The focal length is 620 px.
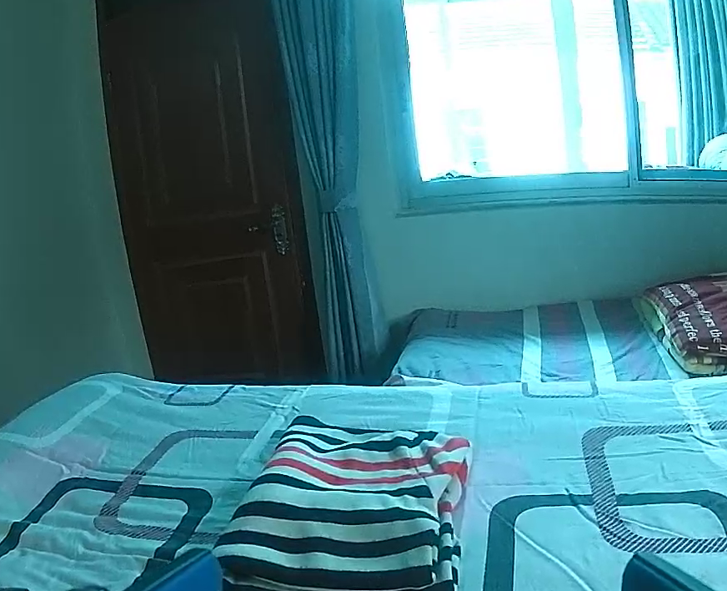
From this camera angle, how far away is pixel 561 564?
47.5 cm

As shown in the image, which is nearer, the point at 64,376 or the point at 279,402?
the point at 279,402

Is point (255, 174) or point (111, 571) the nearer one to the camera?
point (111, 571)

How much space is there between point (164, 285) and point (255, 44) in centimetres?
108.6

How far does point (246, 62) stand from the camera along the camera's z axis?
7.596 ft

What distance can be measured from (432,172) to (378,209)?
0.275 m

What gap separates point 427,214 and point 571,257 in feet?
1.834

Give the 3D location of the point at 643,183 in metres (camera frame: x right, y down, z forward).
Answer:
(1.019, -0.452, 2.117)

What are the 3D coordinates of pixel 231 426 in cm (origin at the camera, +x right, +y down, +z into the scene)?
(-19.1, 18.2, 85.6)

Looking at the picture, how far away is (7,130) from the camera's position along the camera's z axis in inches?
78.63

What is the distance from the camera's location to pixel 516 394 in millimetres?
835

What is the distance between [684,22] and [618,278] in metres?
1.325

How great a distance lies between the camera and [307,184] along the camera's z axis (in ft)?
7.551

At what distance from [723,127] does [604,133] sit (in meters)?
0.849

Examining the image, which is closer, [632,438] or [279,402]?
[632,438]

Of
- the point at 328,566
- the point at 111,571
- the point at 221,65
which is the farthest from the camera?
the point at 221,65

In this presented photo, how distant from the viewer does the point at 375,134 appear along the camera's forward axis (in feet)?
7.490

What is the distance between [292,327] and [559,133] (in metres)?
1.322

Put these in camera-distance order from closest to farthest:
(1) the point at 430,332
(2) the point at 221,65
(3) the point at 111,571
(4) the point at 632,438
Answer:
(3) the point at 111,571, (4) the point at 632,438, (1) the point at 430,332, (2) the point at 221,65

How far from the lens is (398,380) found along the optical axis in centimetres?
163.9

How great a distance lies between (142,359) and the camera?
2.691m

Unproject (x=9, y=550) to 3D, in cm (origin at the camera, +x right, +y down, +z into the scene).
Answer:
(-42.1, 27.0, 58.9)

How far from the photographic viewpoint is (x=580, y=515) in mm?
543
